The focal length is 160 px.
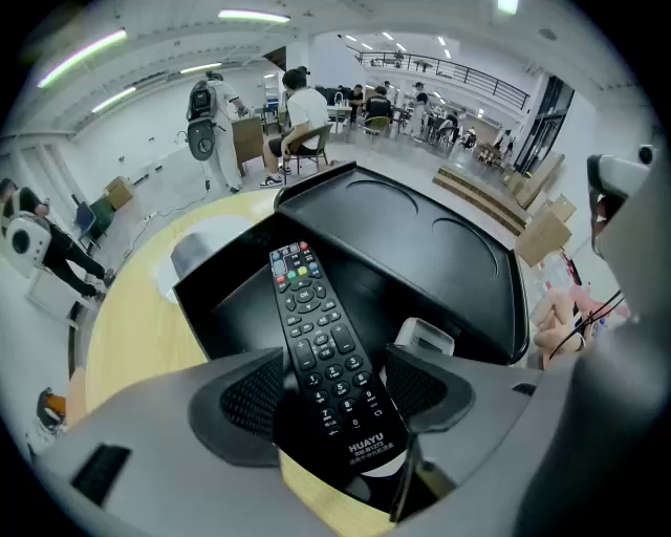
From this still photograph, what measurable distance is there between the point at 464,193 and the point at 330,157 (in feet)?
7.560

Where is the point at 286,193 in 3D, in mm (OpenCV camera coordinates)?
(-43, -72, 134)

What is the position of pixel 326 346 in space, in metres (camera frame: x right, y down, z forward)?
(-0.004, 0.049, 0.098)

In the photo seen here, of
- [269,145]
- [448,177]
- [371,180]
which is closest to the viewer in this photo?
[371,180]

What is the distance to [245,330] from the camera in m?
0.133

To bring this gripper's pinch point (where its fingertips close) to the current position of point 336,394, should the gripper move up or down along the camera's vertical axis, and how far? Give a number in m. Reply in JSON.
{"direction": "down", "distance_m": 0.020}

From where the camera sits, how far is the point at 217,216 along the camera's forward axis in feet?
0.749

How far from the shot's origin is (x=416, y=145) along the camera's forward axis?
8.534 feet

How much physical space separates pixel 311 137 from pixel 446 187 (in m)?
2.232

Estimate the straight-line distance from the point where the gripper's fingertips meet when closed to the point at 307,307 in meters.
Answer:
0.038

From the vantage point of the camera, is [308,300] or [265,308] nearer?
[308,300]

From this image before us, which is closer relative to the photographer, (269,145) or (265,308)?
(265,308)

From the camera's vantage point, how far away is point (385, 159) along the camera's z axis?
252.5 centimetres

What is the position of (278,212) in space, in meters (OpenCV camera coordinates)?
(-0.050, -0.054, 0.135)

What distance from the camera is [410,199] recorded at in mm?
165

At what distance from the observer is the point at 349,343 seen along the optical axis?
0.322 feet

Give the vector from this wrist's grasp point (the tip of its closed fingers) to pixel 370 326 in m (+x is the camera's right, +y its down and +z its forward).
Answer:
(0.026, -0.003, 0.029)

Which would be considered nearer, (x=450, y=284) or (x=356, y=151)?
(x=450, y=284)

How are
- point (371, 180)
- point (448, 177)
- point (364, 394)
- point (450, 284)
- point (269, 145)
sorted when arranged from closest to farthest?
point (364, 394) < point (450, 284) < point (371, 180) < point (269, 145) < point (448, 177)

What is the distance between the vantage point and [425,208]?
6.21 inches

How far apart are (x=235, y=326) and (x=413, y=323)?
0.163 m

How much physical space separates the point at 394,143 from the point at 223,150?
304.5 cm

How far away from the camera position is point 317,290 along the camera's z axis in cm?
12.6

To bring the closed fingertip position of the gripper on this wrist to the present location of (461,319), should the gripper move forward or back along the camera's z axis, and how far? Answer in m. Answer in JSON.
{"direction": "back", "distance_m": 0.019}

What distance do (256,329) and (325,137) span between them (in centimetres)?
179.4

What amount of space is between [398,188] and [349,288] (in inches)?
5.42

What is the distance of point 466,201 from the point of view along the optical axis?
195.3 centimetres
